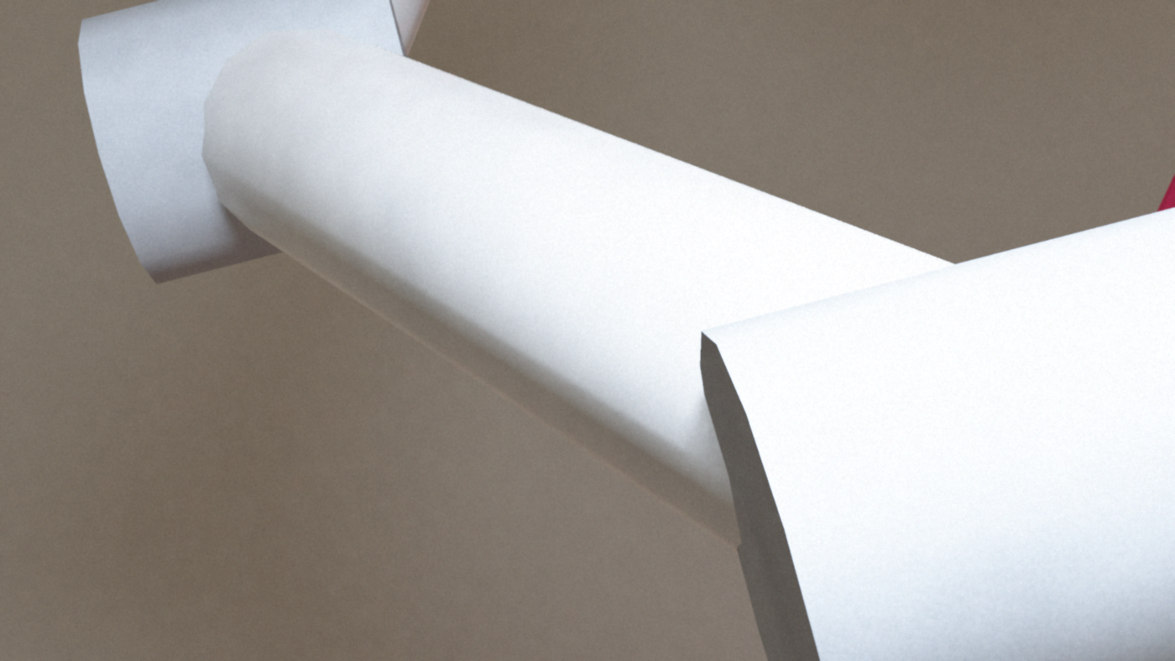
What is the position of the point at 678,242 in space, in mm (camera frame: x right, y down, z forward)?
(17, -16, 348)

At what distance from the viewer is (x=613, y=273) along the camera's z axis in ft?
1.17

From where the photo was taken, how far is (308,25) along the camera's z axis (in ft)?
1.77

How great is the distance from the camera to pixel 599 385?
1.156ft

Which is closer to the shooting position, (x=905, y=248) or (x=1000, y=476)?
(x=1000, y=476)

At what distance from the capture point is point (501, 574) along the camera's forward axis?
1.49m

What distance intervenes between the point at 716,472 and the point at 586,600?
116.6 centimetres

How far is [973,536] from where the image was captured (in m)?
0.26

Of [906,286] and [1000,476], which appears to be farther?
[906,286]

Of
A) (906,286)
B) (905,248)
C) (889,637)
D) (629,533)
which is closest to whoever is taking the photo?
(889,637)

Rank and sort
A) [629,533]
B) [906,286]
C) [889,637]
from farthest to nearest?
[629,533], [906,286], [889,637]

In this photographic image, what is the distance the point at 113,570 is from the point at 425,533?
257mm

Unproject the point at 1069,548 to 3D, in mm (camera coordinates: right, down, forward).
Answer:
(66, 30, 256)

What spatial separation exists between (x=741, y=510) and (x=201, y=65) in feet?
0.94

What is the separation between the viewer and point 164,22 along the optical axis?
1.796 feet

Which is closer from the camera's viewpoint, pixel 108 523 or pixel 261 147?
pixel 261 147

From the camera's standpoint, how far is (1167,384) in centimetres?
26.1

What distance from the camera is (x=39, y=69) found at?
1.82 meters

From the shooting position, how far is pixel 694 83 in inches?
68.15

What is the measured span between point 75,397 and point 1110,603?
1.46 meters

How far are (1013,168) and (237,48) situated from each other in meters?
1.21

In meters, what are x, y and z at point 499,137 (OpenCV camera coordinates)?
(-0.020, -0.043, 0.417)

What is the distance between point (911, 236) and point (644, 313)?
1307mm
